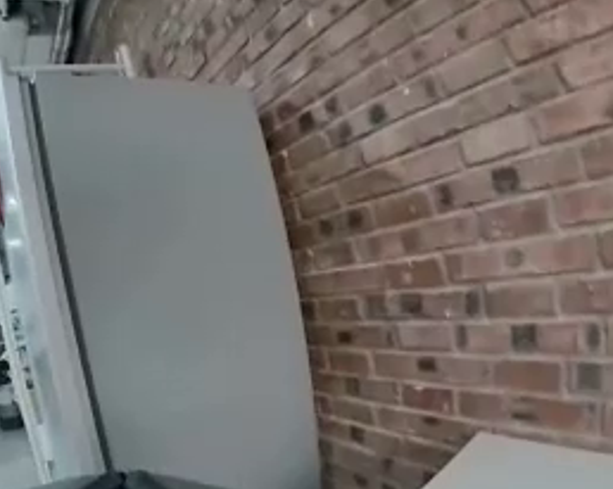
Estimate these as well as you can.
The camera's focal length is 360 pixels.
**Depth-wise, which is further back, the point seen at (153, 278) or the spot at pixel (281, 172)?**
The spot at pixel (281, 172)

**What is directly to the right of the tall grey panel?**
The brick wall is directly to the right of the grey panel.

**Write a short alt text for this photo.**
Tilted view of a grey panel by a brick wall

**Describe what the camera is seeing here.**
A large, plain grey upright panel with a pale frame along its left edge stands in front of a reddish-brown brick wall. The view is tilted, with a pale flat surface at the lower right and something dark at the bottom edge. A narrow, cluttered strip of the room shows at the far left.

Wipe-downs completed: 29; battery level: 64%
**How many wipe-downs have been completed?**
29 wipe-downs

